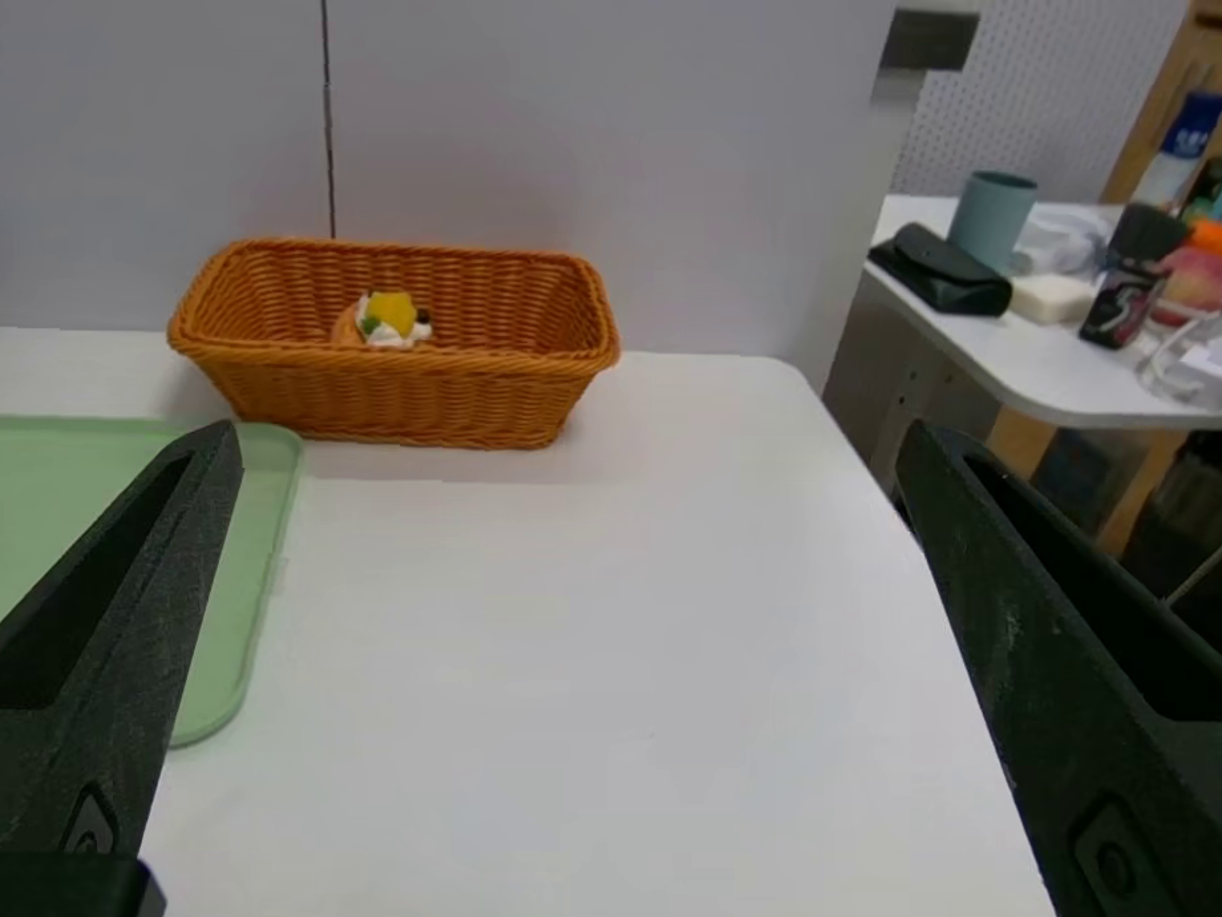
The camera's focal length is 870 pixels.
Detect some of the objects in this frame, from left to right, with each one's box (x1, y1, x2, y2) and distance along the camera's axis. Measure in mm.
1. orange wicker basket: [169, 239, 620, 449]; 706 mm
2. yellow and white toy: [353, 291, 433, 348]; 619 mm
3. grey-green cup: [947, 171, 1037, 275]; 941 mm

